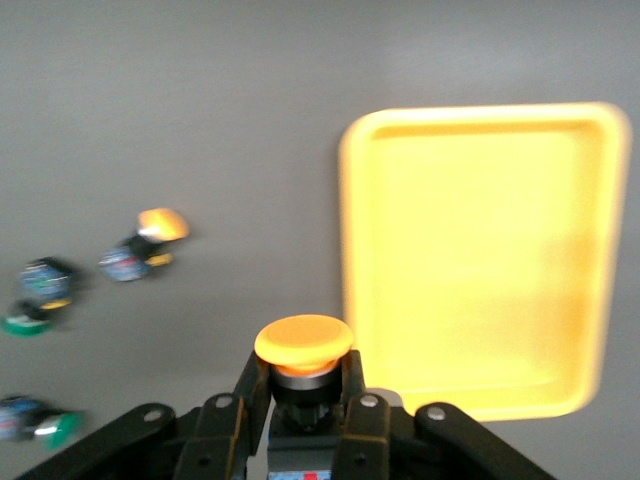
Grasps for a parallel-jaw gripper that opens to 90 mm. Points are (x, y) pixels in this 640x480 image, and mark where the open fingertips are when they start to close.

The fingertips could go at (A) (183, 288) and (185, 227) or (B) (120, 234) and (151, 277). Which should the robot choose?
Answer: B

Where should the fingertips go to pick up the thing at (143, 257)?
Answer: [[126, 230], [161, 273]]

